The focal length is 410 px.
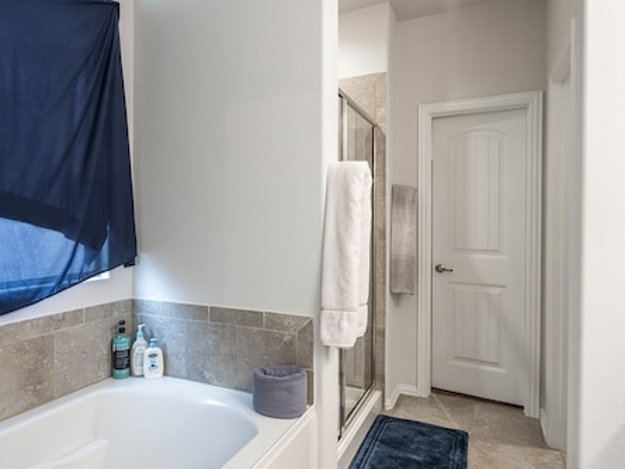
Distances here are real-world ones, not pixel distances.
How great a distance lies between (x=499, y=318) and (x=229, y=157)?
226 centimetres

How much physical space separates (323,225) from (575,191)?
100 cm

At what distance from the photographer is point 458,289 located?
122 inches

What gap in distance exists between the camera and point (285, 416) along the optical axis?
1555mm

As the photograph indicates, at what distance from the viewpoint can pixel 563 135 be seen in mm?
2329

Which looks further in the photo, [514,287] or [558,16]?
[514,287]

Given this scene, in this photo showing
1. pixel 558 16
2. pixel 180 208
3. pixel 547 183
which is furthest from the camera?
pixel 547 183

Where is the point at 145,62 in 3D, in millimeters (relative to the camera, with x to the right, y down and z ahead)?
(-833, -855, 1936)

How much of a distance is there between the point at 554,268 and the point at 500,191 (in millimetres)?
715

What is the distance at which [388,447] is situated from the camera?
2.36 meters

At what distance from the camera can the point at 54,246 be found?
1.54m

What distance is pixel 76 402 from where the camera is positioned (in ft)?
5.28

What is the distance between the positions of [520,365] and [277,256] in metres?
2.13

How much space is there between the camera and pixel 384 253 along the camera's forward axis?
2.87m

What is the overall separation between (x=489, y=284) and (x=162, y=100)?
247 cm

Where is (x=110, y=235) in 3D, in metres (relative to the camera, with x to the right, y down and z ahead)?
(-0.92, 0.00, 1.77)

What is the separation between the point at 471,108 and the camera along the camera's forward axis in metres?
2.94

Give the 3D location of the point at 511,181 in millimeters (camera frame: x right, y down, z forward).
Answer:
(1365, -367, 2913)

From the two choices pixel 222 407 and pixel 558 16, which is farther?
pixel 558 16

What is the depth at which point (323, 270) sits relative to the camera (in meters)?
1.63

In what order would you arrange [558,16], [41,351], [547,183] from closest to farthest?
[41,351] → [558,16] → [547,183]

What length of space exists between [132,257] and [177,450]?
86 centimetres
